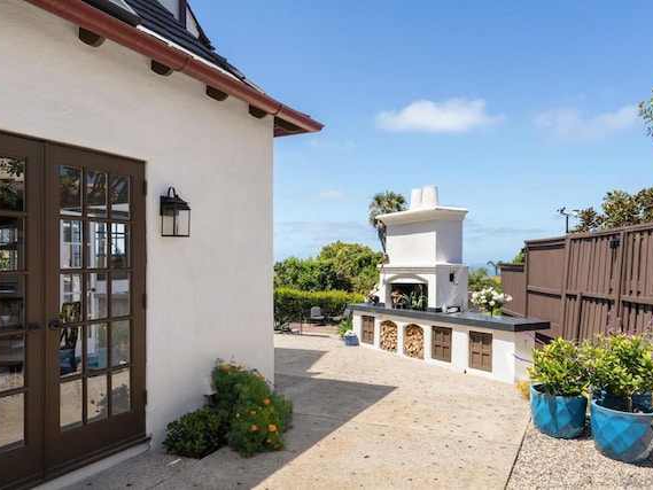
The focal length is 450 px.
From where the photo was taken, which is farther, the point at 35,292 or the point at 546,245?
the point at 546,245

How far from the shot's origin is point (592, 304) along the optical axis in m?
7.23

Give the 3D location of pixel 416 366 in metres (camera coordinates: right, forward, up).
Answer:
(1.82, 9.01, -2.46)

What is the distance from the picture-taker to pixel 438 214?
32.6ft

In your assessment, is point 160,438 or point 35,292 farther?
point 160,438

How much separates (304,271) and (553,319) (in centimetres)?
1615

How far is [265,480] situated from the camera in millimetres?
3632

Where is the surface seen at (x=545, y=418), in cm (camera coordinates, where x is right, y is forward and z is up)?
(227, 456, -179)

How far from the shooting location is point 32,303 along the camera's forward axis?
3.29 metres

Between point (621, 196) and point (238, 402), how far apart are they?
13072mm

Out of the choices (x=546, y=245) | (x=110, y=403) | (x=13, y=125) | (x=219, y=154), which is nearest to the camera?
(x=13, y=125)

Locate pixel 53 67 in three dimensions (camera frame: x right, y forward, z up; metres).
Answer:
(-2.04, 3.41, 1.33)

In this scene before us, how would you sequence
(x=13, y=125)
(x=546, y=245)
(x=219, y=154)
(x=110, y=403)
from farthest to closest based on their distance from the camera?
(x=546, y=245), (x=219, y=154), (x=110, y=403), (x=13, y=125)

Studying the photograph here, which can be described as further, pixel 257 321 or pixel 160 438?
pixel 257 321

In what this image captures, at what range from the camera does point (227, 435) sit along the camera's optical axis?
4238mm

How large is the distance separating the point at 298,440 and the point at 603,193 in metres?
13.0

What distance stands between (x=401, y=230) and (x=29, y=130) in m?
8.72

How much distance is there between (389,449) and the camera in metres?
4.28

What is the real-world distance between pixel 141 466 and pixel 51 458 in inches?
29.6

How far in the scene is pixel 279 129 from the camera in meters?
6.01

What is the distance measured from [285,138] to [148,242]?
8.93ft

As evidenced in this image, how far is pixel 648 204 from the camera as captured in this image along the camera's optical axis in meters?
11.9

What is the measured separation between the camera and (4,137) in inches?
123
